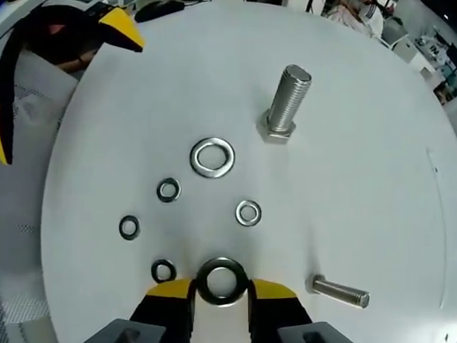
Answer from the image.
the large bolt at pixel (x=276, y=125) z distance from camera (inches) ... 5
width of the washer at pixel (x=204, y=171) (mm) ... 34
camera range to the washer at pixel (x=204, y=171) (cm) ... 14
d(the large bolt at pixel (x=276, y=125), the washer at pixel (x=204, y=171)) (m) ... 0.07
